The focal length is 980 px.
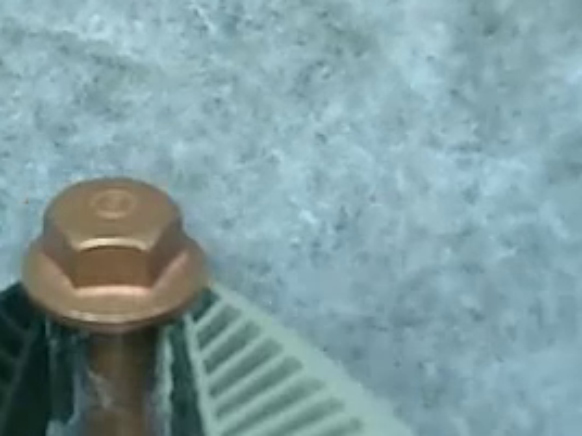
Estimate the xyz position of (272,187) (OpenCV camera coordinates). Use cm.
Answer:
(-0.2, -0.4, 12.6)

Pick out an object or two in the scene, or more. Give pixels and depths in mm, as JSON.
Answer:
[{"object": "copper bolt", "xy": [114, 252], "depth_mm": 105}]

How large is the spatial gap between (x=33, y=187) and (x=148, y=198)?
0.02m

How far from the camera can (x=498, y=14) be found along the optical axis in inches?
4.77

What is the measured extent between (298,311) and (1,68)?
1.98 inches

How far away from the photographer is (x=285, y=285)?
0.13m

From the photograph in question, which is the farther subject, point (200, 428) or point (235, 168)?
point (235, 168)

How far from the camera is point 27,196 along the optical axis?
4.87 inches

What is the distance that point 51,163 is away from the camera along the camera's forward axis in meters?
0.12

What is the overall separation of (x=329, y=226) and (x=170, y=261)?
1.04 inches

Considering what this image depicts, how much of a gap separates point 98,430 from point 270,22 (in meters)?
0.05

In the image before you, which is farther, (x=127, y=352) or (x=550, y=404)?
(x=550, y=404)

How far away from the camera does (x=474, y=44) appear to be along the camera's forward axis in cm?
12.2

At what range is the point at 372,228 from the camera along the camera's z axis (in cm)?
12.9

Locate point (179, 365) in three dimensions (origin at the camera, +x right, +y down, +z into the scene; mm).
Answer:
(-13, 17, 112)

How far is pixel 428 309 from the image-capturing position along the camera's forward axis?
0.13 meters

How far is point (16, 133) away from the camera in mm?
121

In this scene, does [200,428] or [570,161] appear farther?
[570,161]
